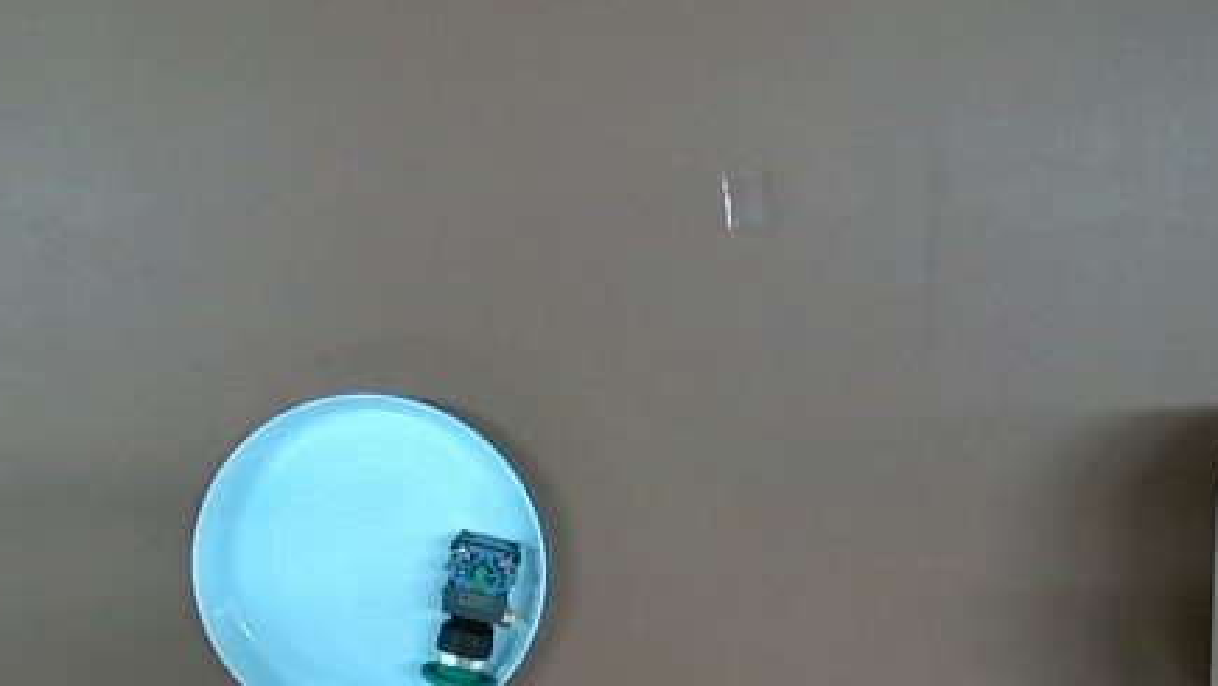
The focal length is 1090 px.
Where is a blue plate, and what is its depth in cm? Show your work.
Pixel: (289, 586)
Edge pixels: (191, 568), (547, 568)
Size in the image = 547 − 191 = 356 px
Physical size ≈ 18.7 cm
Depth = focal length × physical size / size in the image = 1090 × 18.7 / 356 = 57.3 cm
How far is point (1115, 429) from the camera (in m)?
0.569
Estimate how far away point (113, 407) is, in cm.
57.5
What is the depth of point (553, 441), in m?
0.574
